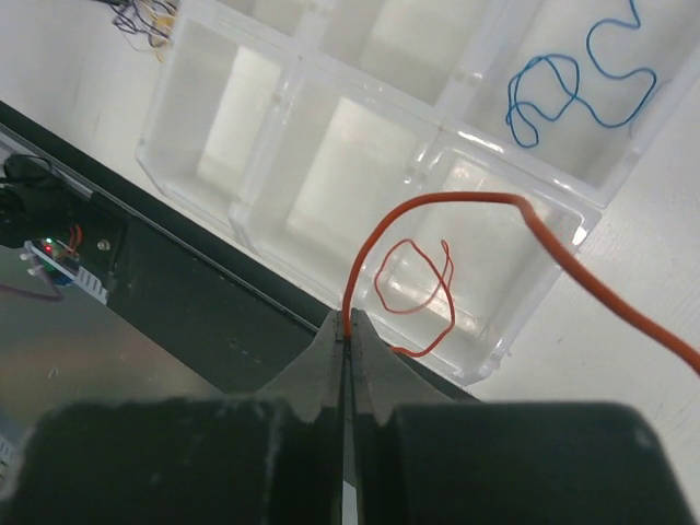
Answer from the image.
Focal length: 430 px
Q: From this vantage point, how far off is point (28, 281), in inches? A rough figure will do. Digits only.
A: 23
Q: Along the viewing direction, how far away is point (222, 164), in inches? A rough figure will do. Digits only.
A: 18
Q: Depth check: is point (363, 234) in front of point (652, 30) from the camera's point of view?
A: no
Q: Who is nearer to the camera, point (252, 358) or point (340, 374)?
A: point (340, 374)
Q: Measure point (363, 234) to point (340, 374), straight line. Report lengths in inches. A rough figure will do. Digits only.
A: 13
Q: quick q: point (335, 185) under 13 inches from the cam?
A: no
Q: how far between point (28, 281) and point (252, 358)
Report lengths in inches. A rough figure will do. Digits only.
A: 14
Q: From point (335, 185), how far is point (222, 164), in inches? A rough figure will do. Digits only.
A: 5
